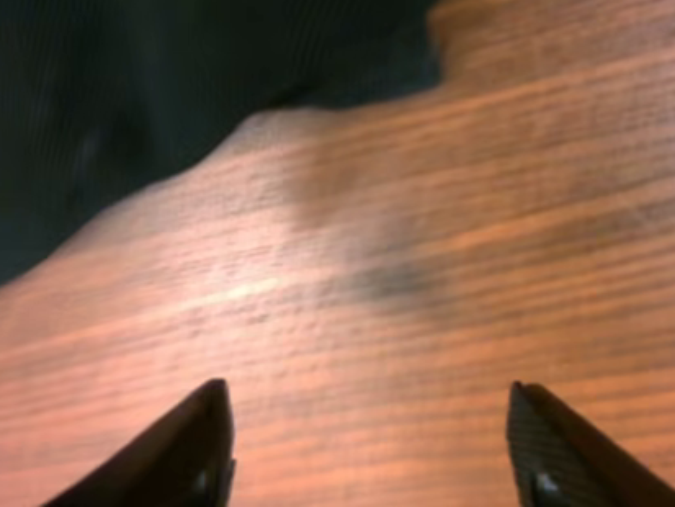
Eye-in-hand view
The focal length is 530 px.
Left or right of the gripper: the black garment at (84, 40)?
left
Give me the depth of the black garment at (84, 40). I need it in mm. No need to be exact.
92 mm
